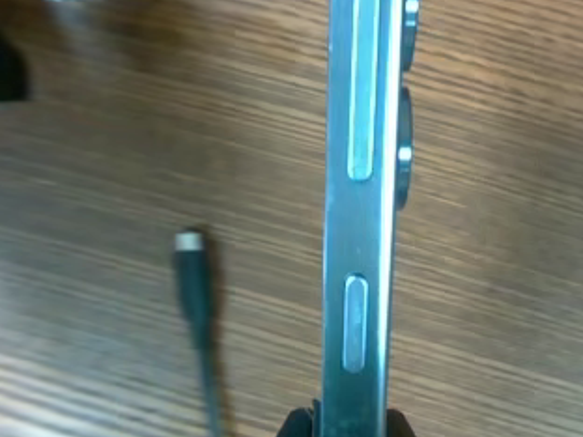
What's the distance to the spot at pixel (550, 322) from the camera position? Around 0.198 m.
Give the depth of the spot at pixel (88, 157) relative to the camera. Around 0.219 m.
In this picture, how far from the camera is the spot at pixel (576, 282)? Around 0.196 m.
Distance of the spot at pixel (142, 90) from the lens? Around 0.214 m.
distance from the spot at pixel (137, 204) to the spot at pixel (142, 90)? Around 0.039 m.
